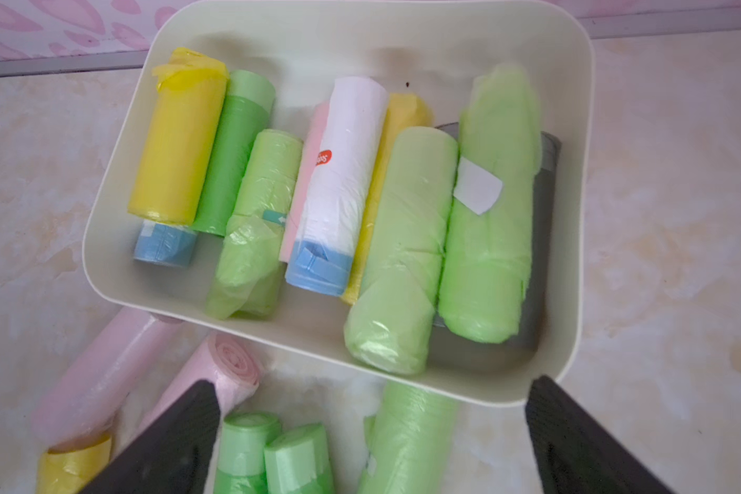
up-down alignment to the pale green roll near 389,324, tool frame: 7 cm down.
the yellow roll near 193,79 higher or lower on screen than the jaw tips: Higher.
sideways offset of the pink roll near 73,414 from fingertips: 24 cm left.
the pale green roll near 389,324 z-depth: 21 cm.
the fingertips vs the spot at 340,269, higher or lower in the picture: Lower.
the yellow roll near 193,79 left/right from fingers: 15 cm left.
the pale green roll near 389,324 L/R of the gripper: Right.
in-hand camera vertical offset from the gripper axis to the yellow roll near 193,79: 4 cm up.
